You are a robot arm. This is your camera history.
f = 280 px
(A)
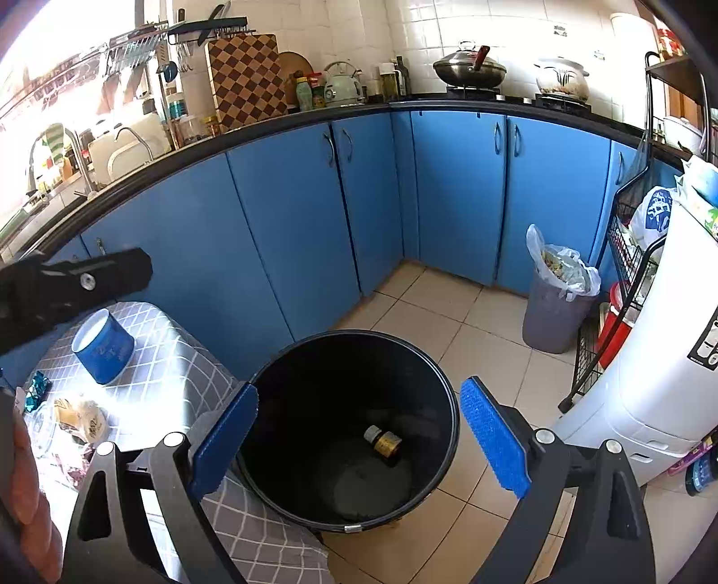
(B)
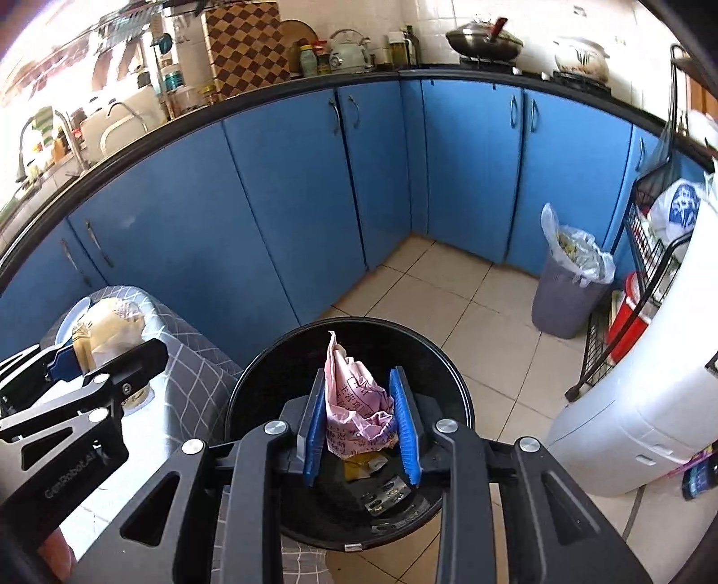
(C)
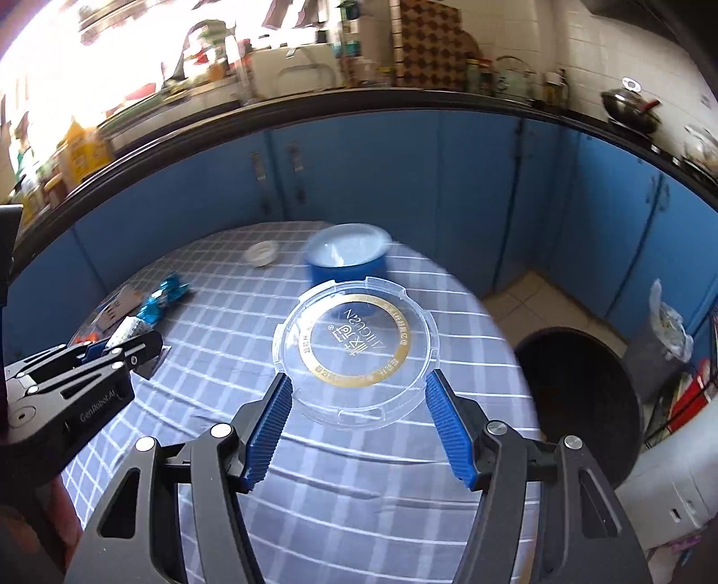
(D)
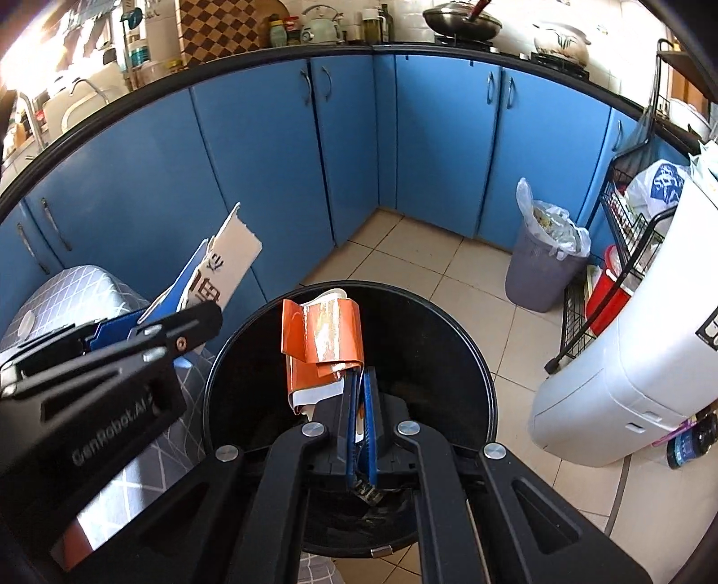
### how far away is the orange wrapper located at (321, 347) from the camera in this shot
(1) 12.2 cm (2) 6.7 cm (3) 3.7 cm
(1) 12.2 cm

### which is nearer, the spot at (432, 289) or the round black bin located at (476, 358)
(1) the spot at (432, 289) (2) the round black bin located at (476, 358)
(2) the round black bin located at (476, 358)

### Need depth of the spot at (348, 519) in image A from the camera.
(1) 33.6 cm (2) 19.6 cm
(1) 33.6 cm

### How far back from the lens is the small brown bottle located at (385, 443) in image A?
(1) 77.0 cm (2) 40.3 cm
(2) 40.3 cm

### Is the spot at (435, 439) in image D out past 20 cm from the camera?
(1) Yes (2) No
(2) No

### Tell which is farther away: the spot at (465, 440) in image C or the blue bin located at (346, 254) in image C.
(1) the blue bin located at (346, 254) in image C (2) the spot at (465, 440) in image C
(1) the blue bin located at (346, 254) in image C

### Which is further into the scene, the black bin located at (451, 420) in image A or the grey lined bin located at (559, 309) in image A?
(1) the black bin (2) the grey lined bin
(2) the grey lined bin

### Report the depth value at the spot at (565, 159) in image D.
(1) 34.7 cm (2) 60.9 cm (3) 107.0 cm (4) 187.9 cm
(2) 60.9 cm

